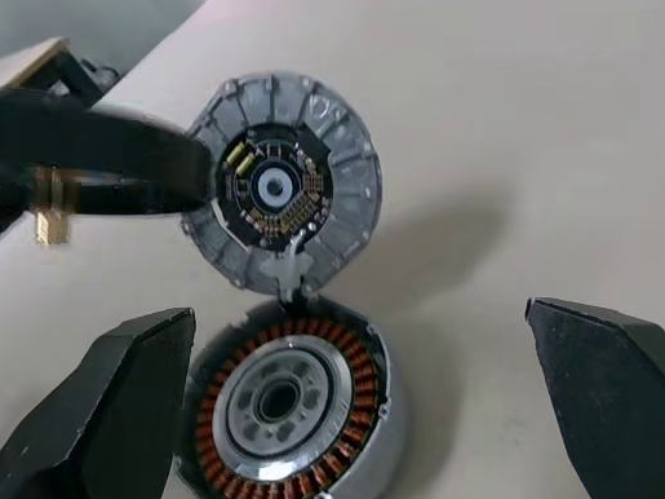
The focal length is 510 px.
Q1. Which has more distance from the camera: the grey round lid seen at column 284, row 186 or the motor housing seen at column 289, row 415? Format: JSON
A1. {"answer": "grey round lid"}

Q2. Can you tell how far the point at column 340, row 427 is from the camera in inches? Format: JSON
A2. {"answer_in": 6.6}

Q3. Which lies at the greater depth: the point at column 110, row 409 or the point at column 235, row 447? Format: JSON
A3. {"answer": "point at column 235, row 447"}

